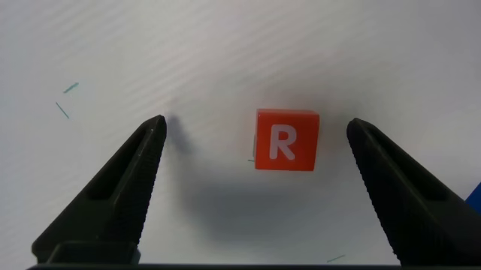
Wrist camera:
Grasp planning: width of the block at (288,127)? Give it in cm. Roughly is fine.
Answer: 3 cm
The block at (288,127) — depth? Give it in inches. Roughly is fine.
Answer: 4 in
